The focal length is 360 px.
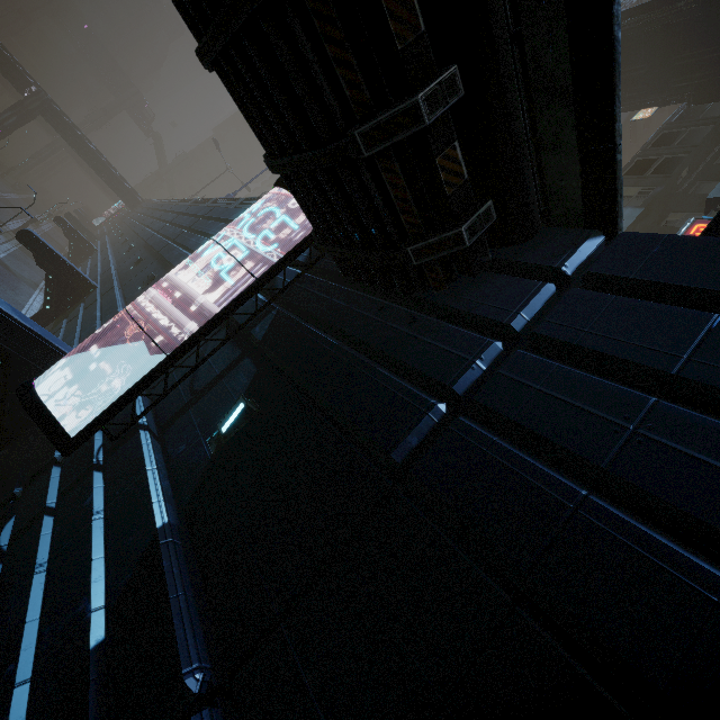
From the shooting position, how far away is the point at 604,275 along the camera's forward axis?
12.1 ft

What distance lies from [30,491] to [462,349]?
812cm

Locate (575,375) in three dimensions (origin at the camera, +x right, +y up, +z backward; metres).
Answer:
(1.86, -0.13, -3.11)

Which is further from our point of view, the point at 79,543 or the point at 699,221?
the point at 699,221

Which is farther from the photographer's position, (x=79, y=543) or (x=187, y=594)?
(x=79, y=543)

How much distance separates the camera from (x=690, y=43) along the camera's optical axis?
20.9 m

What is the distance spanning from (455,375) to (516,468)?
117cm

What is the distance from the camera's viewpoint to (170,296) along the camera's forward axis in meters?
11.7

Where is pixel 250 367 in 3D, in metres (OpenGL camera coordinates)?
(-1.91, -0.13, -6.27)

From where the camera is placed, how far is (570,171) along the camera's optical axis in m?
4.13

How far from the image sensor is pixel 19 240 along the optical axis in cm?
1645

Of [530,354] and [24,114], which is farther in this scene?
[24,114]

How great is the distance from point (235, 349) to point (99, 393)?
4.14m

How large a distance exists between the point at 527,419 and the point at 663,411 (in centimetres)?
91

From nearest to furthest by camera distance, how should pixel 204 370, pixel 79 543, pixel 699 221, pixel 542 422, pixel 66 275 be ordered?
pixel 542 422
pixel 79 543
pixel 204 370
pixel 699 221
pixel 66 275

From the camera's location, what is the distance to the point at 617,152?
3.60 metres

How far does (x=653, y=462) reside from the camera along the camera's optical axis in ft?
7.98

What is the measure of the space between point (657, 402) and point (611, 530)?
104cm

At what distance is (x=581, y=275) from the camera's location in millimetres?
3930

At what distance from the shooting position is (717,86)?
21.3 metres

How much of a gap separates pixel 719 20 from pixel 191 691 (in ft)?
112

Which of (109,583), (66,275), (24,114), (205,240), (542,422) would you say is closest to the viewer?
(542,422)

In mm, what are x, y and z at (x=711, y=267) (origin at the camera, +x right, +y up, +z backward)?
(3096, 817, -3170)
